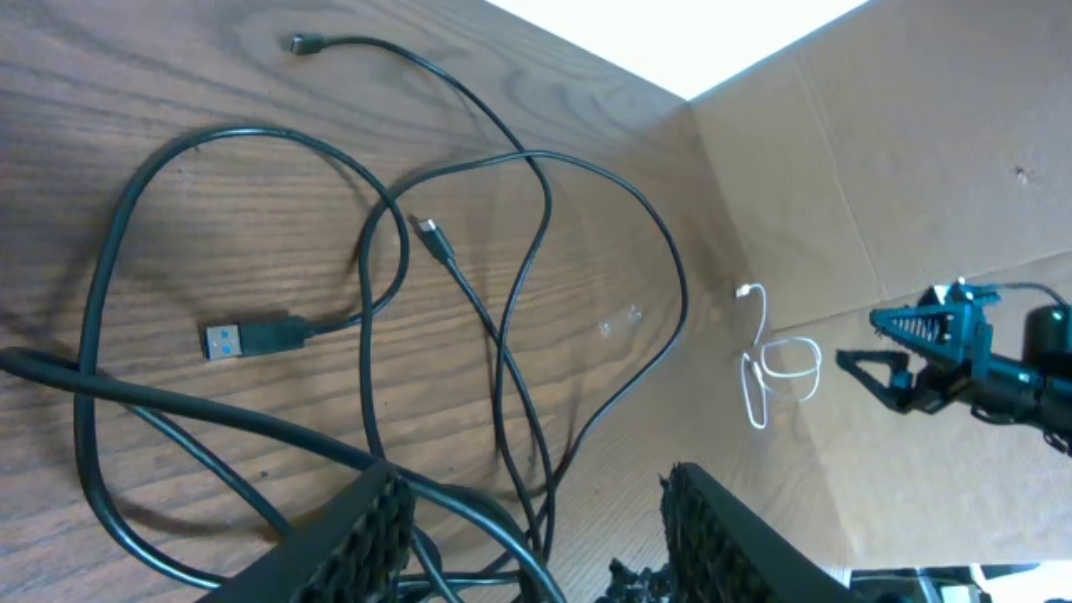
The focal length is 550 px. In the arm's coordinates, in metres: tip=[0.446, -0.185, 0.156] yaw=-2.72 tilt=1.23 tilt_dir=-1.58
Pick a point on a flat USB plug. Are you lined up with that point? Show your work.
Flat USB plug: pixel (252, 337)
Where the gripper would land if lowered vertically: (179, 561)
Error right in the picture ≈ -0.001 m
Error up in the picture ≈ 0.084 m
Picture right, in the arm's axes = (cos(yaw), sin(yaw)) = (cos(-2.72), sin(-2.72)) = (-0.912, -0.409)
Picture up, in the arm's axes = (-sin(yaw), cos(yaw)) = (0.409, -0.912)
Move = error right × picture right + error up × picture up = -0.001 × (-0.912, -0.409) + 0.084 × (0.409, -0.912) = (0.035, -0.076) m
New position = tip + move = (0.446, -0.185) + (0.035, -0.076) = (0.481, -0.261) m
Distance to move = √(0.035² + (-0.076)²) = 0.084 m
Lined up (within 0.02 m)? 0.084 ≥ 0.02, so no
